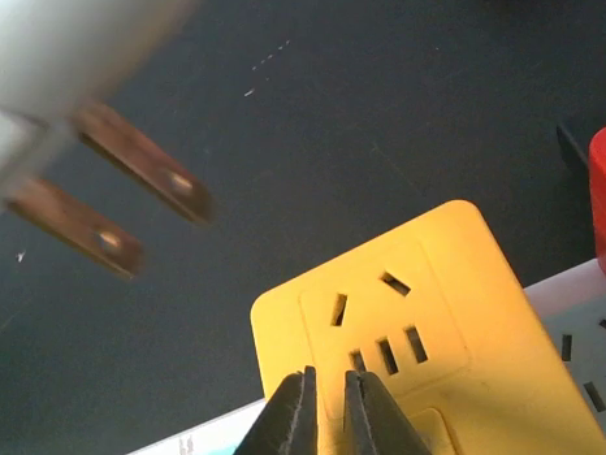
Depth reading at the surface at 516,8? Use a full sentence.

From where the picture was taken, the surface at 516,8 is about 24.0 centimetres away.

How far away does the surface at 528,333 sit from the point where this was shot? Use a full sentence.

The range from the camera to the surface at 528,333 is 9.1 centimetres.

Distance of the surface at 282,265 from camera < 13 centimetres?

Nope

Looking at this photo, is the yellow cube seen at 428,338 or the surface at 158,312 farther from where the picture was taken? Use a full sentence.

Given the yellow cube seen at 428,338 and the surface at 158,312, the farther one from the lens is the surface at 158,312.

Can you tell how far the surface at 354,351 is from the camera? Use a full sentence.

Measured from the camera, the surface at 354,351 is 10.7 centimetres away.

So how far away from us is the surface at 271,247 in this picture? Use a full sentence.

The scene depth at the surface at 271,247 is 25.0 centimetres.

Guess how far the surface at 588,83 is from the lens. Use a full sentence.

In this image, the depth of the surface at 588,83 is roughly 20.4 centimetres.

